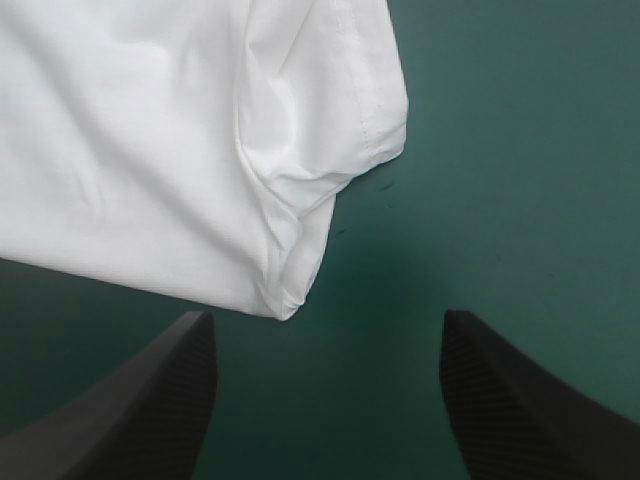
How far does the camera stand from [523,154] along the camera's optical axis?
0.24m

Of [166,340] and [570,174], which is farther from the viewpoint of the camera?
[570,174]

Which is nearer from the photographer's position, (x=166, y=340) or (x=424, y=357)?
(x=166, y=340)

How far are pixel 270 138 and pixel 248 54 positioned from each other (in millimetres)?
44

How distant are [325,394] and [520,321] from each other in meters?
0.10

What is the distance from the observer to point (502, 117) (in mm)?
240

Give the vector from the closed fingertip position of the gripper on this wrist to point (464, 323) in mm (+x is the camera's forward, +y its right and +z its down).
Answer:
(-14, 30, -9)

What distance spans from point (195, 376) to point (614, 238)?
0.21m

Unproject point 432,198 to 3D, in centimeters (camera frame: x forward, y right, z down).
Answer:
(24.4, 5.6, -0.9)

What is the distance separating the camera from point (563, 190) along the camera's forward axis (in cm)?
23.8

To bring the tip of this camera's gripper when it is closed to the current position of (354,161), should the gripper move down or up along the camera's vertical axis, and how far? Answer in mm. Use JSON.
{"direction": "up", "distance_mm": 59}

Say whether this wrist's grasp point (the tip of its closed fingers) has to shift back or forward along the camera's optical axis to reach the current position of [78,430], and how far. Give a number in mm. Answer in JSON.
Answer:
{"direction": "back", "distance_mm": 51}

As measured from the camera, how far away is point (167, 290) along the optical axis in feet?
0.82

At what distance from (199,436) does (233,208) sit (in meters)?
0.14

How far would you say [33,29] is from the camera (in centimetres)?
25.6

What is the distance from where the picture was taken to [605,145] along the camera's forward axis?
236mm

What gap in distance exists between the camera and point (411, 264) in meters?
0.24

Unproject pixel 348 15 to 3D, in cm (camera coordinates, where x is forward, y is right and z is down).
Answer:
(24.4, 1.4, -9.9)

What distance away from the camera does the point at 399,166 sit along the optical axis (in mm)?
245

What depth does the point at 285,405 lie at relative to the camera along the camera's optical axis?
25.1 cm

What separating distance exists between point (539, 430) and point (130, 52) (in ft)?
0.81

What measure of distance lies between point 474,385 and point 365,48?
7.26 inches

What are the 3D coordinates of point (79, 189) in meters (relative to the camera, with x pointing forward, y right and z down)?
(0.255, -0.122, -0.014)

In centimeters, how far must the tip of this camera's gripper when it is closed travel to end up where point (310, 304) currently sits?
12.8
